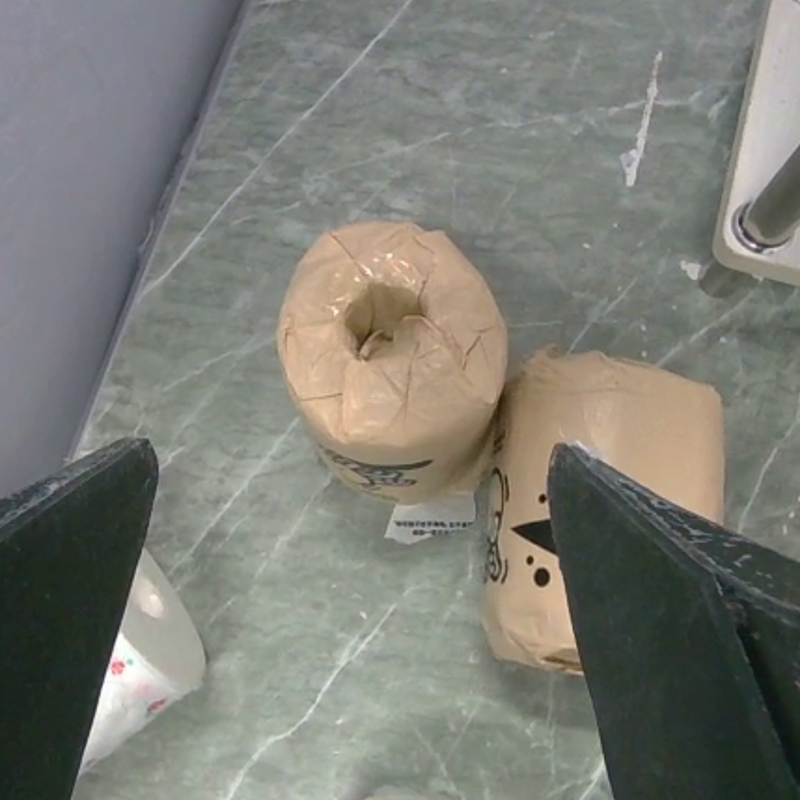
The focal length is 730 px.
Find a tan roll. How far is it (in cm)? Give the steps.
Location: (390, 332)
Endpoints: (278, 331), (500, 386)
Size in pixels = √((500 - 278)² + (386 - 331)²) = 229 px
Real size ≈ 10.2 cm
Distance = focal length · real size / size in pixels = 730 · 10.2 / 229 = 32.5 cm
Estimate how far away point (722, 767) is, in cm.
7.9
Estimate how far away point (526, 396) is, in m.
0.335
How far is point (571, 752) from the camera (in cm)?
36.3
